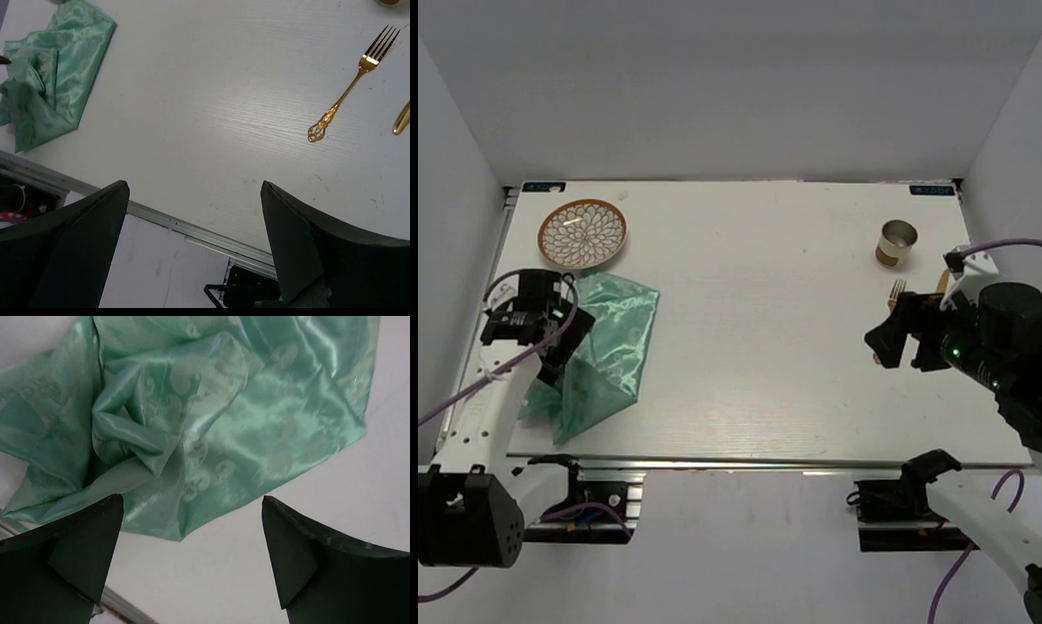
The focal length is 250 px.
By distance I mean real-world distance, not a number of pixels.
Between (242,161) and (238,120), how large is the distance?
0.074m

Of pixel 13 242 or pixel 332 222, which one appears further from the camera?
pixel 332 222

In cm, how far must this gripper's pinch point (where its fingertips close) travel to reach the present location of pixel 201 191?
31.1

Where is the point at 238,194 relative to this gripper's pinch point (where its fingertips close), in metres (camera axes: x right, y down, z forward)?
(0.066, 0.046, 0.287)

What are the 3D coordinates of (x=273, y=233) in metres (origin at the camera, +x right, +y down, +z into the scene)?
(0.034, 0.038, 0.124)

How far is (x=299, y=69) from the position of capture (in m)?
0.425

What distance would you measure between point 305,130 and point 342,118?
0.192 ft

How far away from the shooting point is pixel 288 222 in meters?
0.102

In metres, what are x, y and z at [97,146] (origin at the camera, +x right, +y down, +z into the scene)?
(-0.231, -0.023, 0.538)

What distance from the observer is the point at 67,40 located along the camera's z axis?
0.584 m

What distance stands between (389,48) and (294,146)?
0.208m

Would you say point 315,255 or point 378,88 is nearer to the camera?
point 315,255

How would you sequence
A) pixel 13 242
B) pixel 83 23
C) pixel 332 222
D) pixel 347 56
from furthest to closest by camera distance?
1. pixel 83 23
2. pixel 347 56
3. pixel 332 222
4. pixel 13 242

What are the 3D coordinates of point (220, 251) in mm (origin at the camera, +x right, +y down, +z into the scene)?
(27, 162, 436)

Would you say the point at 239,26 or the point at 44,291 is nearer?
the point at 44,291

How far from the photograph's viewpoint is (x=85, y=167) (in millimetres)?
543

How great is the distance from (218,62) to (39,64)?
1.451 feet

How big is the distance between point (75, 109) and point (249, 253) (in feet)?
1.546

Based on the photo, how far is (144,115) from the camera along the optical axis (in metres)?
0.508

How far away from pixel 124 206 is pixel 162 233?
13.77 inches

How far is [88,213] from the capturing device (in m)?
0.097

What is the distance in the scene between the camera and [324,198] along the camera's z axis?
39.4 cm

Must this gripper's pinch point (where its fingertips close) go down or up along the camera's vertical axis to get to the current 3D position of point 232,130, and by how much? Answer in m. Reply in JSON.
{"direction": "up", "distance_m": 0.066}

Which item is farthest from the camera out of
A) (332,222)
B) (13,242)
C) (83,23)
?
(83,23)

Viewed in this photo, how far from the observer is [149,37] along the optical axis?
20.64 inches

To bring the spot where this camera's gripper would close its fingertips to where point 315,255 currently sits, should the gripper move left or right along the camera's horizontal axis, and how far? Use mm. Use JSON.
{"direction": "right", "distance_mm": 41}

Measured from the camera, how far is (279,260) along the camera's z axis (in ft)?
0.369
